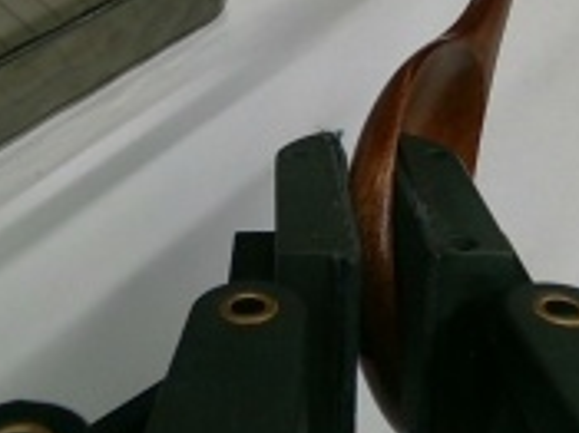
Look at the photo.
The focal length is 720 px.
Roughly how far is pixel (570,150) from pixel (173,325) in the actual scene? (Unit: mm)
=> 138 mm
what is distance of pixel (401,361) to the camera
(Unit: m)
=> 0.089 m
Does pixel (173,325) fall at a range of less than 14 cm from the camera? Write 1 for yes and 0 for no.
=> 0
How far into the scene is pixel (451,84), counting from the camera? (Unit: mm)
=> 133 mm
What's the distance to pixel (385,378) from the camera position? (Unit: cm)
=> 9.0 cm
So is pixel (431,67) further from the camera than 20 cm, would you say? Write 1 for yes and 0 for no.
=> 0
